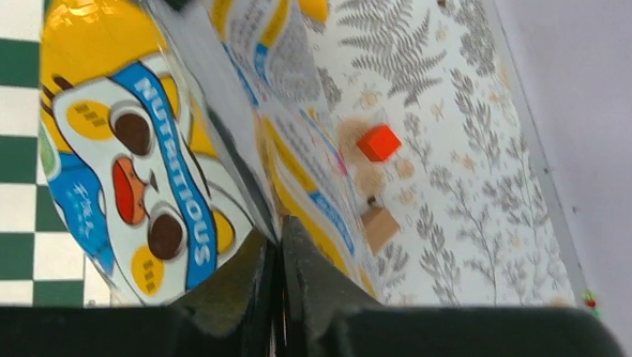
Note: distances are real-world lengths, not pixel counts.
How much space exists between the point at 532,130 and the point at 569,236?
0.400ft

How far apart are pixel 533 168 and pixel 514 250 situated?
0.088 meters

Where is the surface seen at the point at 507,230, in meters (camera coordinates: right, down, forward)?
(0.192, 0.052, 0.484)

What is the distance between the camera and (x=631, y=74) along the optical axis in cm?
39.7

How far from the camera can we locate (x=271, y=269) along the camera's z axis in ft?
0.371

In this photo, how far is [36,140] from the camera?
34.1cm

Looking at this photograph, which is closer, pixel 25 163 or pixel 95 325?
pixel 95 325

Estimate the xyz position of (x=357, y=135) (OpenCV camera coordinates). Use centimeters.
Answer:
(3.7, -4.0, 42.9)

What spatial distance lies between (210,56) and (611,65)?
0.402m

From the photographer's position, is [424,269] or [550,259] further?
[550,259]

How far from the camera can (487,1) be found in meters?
0.474

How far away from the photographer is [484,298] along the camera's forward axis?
0.476 metres

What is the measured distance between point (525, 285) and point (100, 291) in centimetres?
40.9

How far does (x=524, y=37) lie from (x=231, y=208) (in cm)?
41.5

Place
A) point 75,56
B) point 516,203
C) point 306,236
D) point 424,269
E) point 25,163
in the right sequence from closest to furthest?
point 306,236 → point 75,56 → point 25,163 → point 424,269 → point 516,203

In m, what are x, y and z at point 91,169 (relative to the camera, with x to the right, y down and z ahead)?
(-0.105, -0.004, 0.210)

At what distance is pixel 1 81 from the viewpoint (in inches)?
13.07

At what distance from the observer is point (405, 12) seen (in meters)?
0.444

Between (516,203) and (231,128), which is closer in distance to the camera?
(231,128)

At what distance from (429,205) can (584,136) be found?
16.6 cm

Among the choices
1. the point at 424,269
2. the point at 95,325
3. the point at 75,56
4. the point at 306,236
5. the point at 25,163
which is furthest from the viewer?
the point at 424,269

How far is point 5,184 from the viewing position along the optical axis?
334mm

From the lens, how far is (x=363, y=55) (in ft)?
1.410
